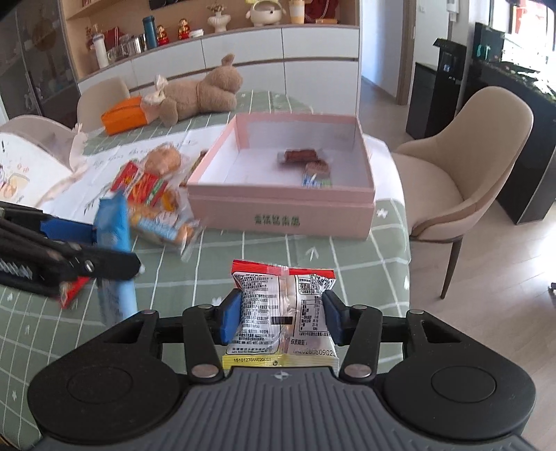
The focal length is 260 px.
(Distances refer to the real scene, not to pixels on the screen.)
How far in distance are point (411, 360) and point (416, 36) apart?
320.3 centimetres

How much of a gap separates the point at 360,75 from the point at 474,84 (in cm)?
118.0

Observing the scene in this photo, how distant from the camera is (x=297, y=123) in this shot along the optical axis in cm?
38.0

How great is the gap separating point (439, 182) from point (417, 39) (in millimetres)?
2351

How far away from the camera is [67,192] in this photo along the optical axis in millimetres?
409

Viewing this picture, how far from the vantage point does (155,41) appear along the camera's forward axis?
1.022 metres

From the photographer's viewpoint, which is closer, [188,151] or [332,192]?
[332,192]

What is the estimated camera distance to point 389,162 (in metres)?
0.381

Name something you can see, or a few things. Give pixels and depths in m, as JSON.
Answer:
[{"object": "pink box", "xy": [281, 212], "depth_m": 0.265}, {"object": "bun", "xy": [163, 158], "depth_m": 0.368}, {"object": "tabletop", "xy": [313, 250], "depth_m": 0.273}, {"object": "silver-and-red packet", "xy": [285, 312], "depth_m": 0.130}, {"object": "red packet", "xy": [142, 184], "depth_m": 0.347}]

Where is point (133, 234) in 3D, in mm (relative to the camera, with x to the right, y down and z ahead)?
(-198, 1, 307)

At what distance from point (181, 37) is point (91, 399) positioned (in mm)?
1665

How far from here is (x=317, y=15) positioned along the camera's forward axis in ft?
3.622

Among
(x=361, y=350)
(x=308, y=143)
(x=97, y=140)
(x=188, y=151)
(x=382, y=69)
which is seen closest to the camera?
(x=361, y=350)

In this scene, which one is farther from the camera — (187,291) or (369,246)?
(369,246)

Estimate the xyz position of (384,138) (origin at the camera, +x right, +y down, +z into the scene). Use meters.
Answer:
(0.876, -0.813, 1.978)

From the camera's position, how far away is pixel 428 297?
1022 millimetres

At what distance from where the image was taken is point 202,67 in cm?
111.3

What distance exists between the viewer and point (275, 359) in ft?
0.389
